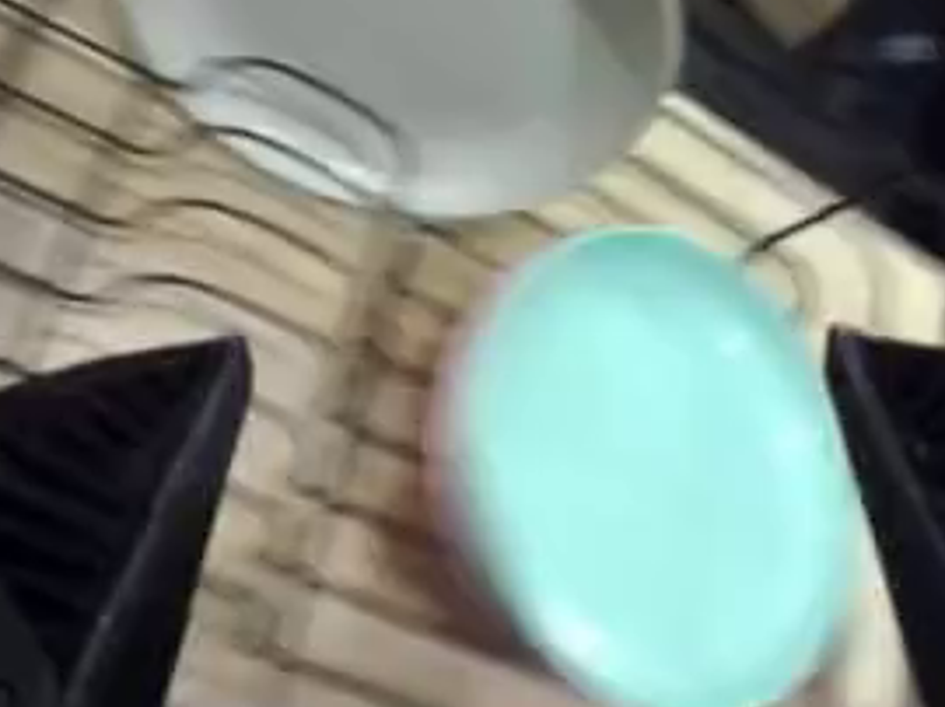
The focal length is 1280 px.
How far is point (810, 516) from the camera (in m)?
0.487
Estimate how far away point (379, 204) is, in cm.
48.7
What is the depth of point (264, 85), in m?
0.469
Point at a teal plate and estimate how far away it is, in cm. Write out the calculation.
Location: (645, 495)
Edge pixels: (540, 257), (764, 705)
Apparent span = sqrt((764 - 540)^2 + (705 - 257)^2) = 501 px
Real span: about 17.4 cm
Depth = focal length * real span / apparent span = 1280 * 17.4 / 501 = 44.5 cm
